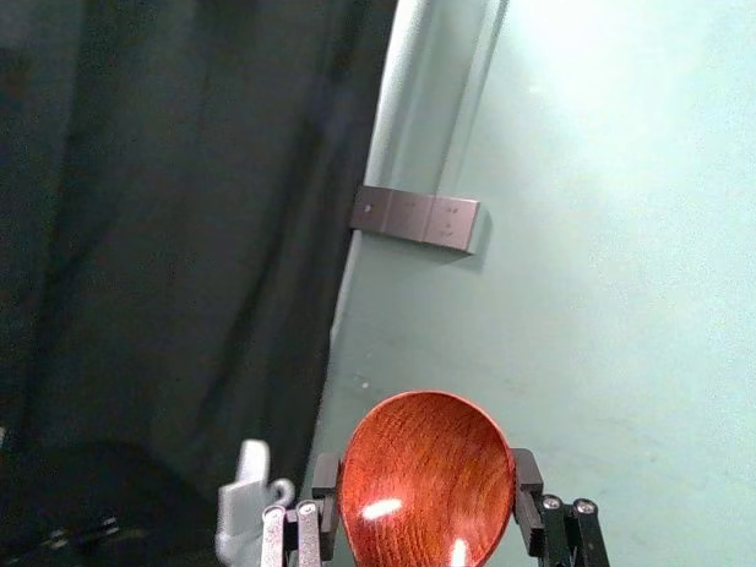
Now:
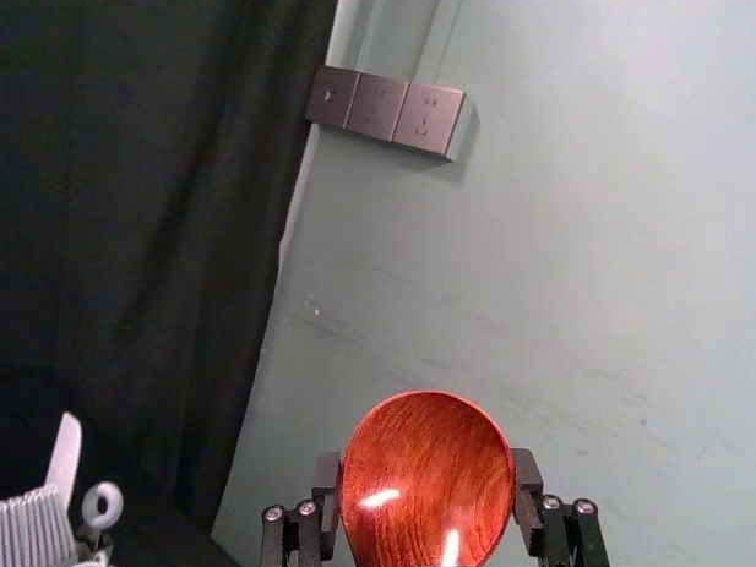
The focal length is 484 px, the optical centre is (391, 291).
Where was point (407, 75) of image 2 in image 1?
[431, 190]
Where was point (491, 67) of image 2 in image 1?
[497, 182]
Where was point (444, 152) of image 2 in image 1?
[465, 248]
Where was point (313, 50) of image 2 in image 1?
[355, 174]
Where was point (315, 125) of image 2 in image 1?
[357, 231]
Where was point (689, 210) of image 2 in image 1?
[663, 282]
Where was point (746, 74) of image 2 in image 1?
[689, 180]
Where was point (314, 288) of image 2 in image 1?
[361, 365]
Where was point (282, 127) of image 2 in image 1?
[332, 235]
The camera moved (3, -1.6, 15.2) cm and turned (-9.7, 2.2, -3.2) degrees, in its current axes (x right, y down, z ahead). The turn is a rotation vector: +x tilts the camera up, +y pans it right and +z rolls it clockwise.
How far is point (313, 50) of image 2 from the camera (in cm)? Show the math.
In image 1: (355, 174)
Lens distortion: small
With the camera's turn undone = (355, 174) rotated by (9.7, -2.2, 3.2) degrees = (343, 80)
Parallax in x = 343 - 313 = 30 px
Pixels from centre = 343 - 391 = -48 px
Depth = (focal length · move right - pixels from centre · move ahead) / parallax = (484 · 3 - (-48) · 15.2) / 30 = (1452 - (-729.6)) / 30 = 2181.6 / 30 = 72.7 cm
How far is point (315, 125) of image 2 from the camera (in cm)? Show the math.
In image 1: (357, 231)
Lens distortion: small
With the camera's turn undone = (357, 231) rotated by (9.7, -2.2, 3.2) degrees = (343, 142)
Parallax in x = 343 - 315 = 28 px
Pixels from centre = 343 - 391 = -48 px
Depth = (focal length · move right - pixels from centre · move ahead) / parallax = (484 · 3 - (-48) · 15.2) / 28 = (1452 - (-729.6)) / 28 = 2181.6 / 28 = 77.9 cm
